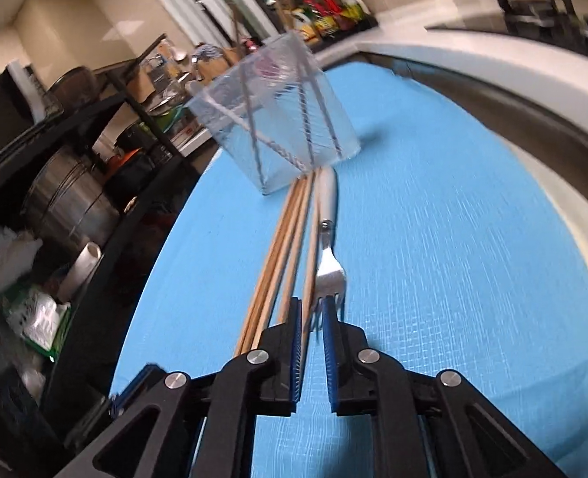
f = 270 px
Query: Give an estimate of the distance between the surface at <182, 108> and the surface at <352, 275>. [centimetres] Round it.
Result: 150
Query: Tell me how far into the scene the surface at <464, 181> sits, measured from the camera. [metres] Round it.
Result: 0.17
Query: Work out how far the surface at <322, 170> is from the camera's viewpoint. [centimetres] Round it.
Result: 28
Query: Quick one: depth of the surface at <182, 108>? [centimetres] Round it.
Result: 128
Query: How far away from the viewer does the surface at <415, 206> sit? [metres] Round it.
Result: 0.19
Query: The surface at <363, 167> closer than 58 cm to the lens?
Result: Yes.
